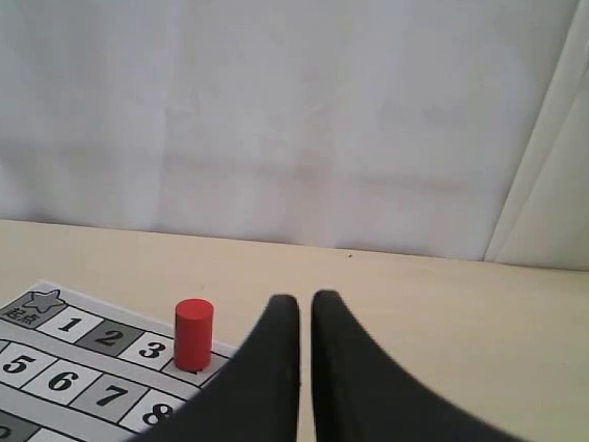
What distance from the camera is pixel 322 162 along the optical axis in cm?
69.4

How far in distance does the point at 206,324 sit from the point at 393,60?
1.316 ft

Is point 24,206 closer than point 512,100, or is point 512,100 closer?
point 512,100

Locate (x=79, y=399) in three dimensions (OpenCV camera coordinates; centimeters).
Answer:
(-17.4, 14.4, 41.6)

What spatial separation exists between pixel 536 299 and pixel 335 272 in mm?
257

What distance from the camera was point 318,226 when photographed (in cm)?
73.3

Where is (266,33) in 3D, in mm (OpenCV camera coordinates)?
(-34, -230, 626)

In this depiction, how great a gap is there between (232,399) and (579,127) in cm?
71.5

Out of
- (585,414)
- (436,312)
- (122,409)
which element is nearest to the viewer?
(122,409)

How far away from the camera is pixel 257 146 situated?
684 mm

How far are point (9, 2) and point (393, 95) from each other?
0.482 m

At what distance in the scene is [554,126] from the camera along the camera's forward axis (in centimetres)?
66.8

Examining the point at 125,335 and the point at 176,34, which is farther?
the point at 176,34

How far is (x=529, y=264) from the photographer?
0.749m

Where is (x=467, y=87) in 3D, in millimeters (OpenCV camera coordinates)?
(220, -169, 654)

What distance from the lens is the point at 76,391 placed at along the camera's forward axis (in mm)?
425

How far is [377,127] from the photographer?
2.212 ft

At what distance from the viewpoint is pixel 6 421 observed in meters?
0.389

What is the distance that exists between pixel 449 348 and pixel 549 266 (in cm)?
30.3

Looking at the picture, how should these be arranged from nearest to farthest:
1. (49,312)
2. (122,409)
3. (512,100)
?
(122,409)
(49,312)
(512,100)

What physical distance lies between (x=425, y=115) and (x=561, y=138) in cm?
17.7

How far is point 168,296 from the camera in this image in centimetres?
57.3

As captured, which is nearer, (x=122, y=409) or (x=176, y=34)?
(x=122, y=409)
